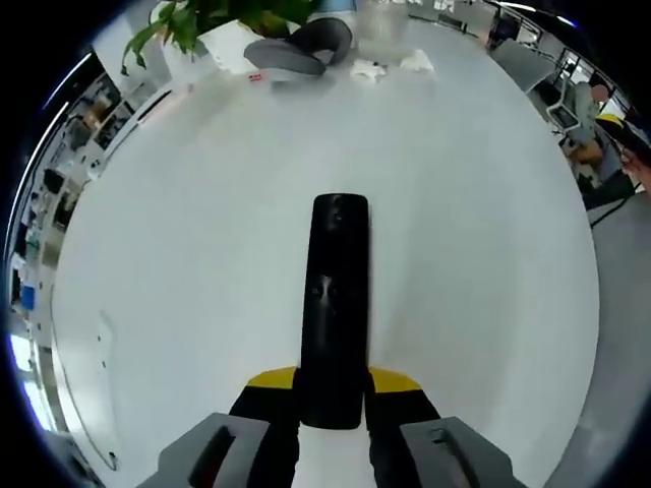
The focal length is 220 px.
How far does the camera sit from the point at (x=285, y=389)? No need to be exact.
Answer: It's 3 inches away.
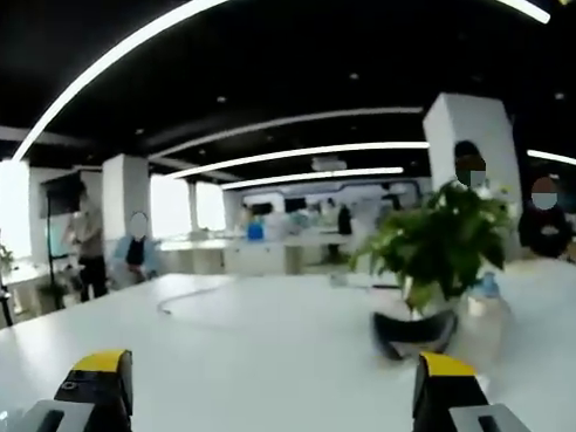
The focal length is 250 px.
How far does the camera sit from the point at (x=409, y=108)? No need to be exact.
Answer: It's 107 inches away.
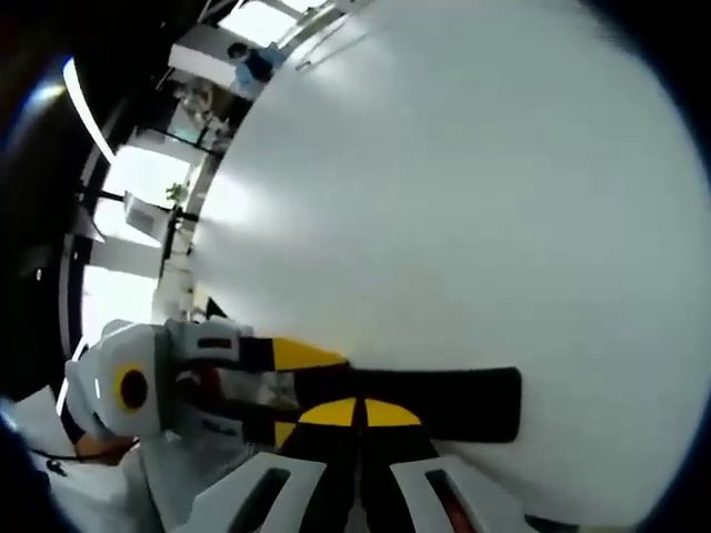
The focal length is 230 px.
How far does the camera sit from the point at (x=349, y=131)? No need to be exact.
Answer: It's 8 inches away.
